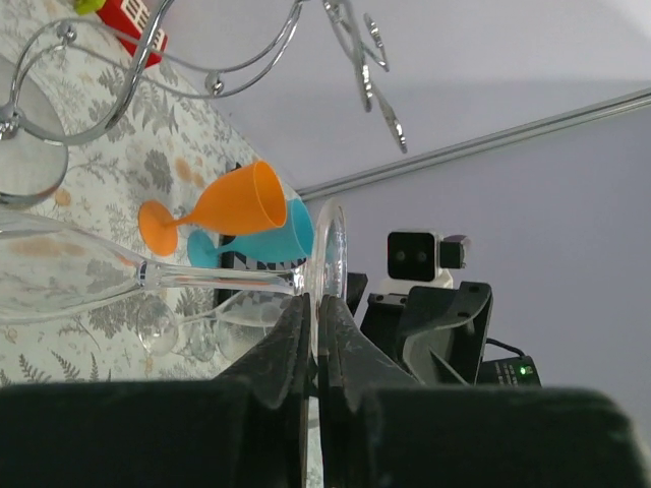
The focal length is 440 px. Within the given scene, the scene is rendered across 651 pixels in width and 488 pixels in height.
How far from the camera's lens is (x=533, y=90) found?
0.92m

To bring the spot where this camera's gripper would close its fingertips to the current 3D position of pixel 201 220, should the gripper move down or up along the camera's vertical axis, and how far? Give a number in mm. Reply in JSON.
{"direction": "up", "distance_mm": 49}

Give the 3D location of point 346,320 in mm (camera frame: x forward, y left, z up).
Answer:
(113, -5, -20)

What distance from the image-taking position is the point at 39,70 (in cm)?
44.9

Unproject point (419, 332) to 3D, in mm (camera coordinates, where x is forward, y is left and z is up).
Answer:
(228, -49, -46)

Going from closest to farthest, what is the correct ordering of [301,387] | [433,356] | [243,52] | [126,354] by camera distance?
[301,387]
[433,356]
[126,354]
[243,52]

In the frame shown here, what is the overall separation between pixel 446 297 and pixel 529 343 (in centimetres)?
70.3

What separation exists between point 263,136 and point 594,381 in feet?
2.72

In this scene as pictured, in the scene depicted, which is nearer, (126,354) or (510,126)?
(126,354)

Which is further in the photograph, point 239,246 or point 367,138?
point 367,138

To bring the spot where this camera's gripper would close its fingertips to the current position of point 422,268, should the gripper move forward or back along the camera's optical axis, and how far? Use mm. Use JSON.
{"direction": "forward", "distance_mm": 208}

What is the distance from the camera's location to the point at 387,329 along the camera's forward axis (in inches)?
13.15

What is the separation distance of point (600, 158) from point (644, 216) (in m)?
0.16

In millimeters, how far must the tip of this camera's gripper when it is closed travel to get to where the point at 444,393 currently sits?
117

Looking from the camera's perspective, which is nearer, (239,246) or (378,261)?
(239,246)

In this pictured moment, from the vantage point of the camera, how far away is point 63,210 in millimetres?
436

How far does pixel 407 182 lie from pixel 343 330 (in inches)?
41.02

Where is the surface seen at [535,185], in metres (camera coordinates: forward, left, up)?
(0.998, -0.481, 0.134)

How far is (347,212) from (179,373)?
692 mm

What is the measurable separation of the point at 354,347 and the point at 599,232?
3.303ft

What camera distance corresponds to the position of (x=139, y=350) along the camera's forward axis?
487 millimetres

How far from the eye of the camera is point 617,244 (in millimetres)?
899

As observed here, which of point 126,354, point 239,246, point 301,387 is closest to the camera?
point 301,387

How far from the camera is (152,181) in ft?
1.91

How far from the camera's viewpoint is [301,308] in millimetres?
123

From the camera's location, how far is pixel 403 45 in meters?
0.76

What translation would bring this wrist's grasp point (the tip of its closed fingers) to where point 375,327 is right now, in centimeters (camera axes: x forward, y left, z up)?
(19.0, -4.1, -4.5)
